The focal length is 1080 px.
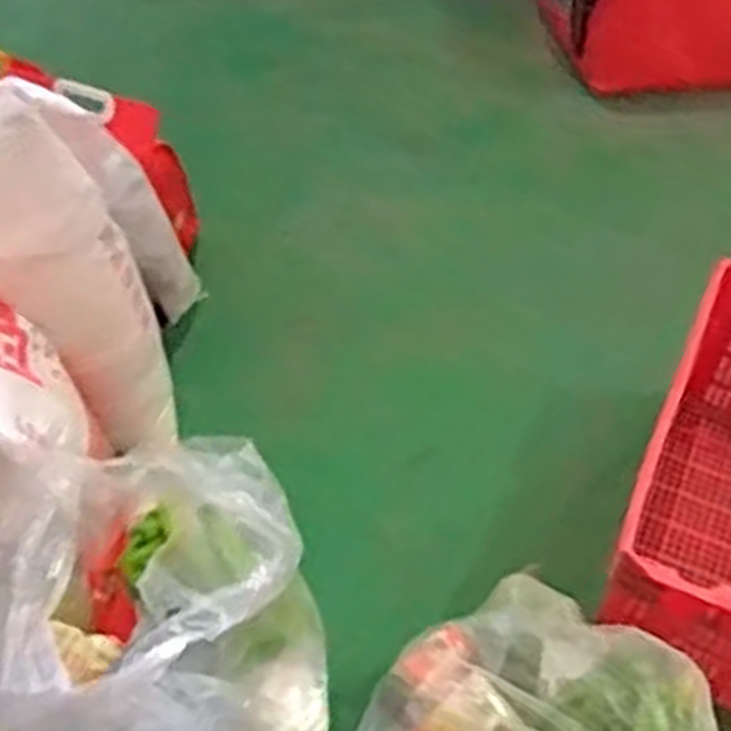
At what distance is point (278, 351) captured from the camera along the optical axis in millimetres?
1854

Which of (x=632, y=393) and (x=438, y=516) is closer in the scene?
(x=438, y=516)

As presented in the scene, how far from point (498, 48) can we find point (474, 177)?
40.5 centimetres

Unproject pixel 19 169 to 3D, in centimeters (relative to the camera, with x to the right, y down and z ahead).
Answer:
(-40.1, -22.8, 125.6)

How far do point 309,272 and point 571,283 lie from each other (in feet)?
1.66

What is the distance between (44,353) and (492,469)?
2.394ft

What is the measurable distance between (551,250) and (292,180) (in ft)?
1.75

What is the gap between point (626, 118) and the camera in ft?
7.57

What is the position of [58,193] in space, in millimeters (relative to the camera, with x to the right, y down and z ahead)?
(-373, -211, 1318)

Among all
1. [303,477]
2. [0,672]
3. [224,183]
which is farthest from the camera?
[224,183]

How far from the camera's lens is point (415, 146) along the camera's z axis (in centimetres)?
226.8

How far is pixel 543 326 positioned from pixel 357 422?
43.3 centimetres

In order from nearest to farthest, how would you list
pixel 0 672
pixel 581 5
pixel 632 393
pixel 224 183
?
pixel 0 672 < pixel 632 393 < pixel 224 183 < pixel 581 5

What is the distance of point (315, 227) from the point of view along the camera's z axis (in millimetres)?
2074

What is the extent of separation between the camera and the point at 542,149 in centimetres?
228.6

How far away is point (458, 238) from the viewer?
6.987ft

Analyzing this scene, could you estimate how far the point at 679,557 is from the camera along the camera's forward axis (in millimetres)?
1638

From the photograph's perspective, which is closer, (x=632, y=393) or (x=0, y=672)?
(x=0, y=672)

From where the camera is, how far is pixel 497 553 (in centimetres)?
163.8

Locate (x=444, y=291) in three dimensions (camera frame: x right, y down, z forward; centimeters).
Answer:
(15.0, -14.1, 203.3)

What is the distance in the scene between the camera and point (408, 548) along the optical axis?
1612 millimetres

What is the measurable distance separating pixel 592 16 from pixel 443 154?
429 millimetres

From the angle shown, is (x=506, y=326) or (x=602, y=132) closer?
(x=506, y=326)
